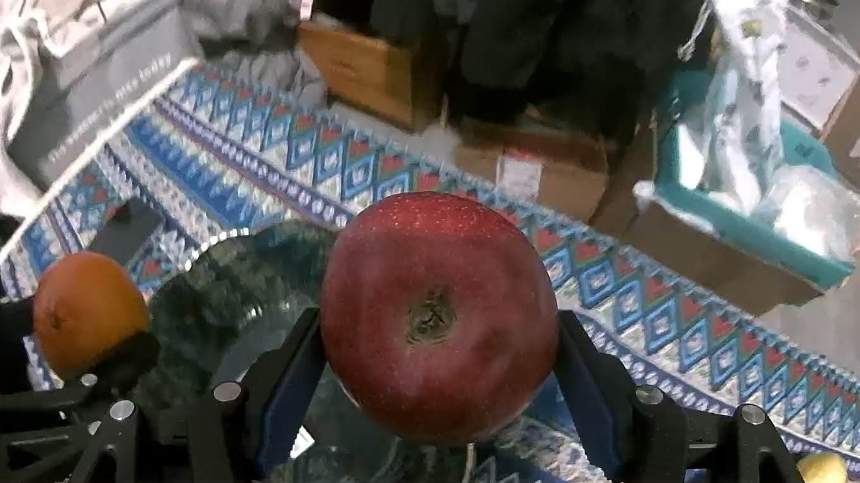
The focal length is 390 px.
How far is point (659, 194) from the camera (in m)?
0.402
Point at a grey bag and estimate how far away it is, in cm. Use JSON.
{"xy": [134, 39], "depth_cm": 36.0}
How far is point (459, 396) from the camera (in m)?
0.083
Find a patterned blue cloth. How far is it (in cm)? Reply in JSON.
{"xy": [221, 152], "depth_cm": 36.0}
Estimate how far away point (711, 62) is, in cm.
46.7
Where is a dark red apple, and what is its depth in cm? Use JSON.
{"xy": [438, 300], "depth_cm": 8.7}
